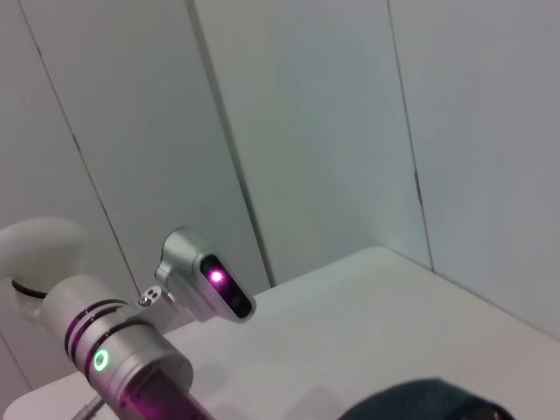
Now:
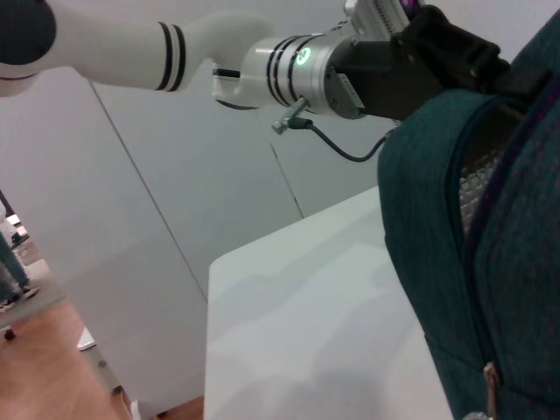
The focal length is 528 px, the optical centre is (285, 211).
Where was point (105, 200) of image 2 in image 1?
out of view
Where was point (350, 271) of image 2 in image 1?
out of view
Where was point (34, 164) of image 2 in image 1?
out of view
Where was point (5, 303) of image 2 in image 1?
out of view
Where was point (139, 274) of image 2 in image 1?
out of view
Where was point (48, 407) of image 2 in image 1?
out of view
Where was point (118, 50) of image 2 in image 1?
out of view
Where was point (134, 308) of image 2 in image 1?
out of view
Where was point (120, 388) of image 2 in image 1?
out of view
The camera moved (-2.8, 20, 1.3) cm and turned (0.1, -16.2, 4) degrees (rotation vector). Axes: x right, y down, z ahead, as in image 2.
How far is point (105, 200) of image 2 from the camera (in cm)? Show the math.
Same point in image 1: out of view, so can't triangulate
Estimated depth ≈ 144.7 cm
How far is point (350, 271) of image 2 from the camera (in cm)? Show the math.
Same point in image 1: out of view, so can't triangulate
Estimated depth ≈ 53.7 cm
